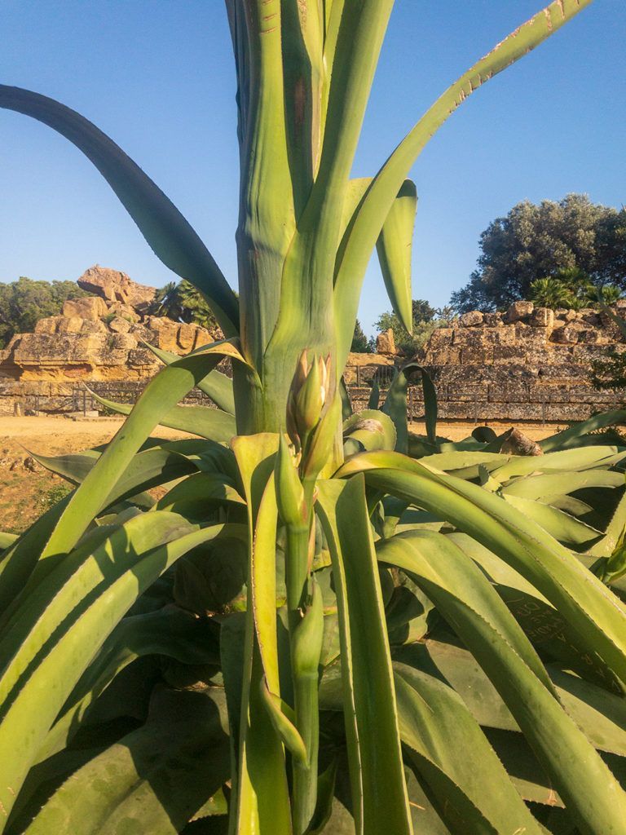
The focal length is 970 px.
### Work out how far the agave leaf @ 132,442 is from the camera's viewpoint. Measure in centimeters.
roughly 200.2 cm

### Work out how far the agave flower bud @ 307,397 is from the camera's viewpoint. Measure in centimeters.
roughly 198.0 cm

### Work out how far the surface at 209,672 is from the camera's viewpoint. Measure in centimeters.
roughly 203.1 cm

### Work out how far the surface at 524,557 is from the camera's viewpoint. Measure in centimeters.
roughly 198.6 cm

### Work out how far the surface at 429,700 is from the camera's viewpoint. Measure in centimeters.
roughly 201.1 cm

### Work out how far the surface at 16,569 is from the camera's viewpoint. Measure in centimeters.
roughly 201.5 cm

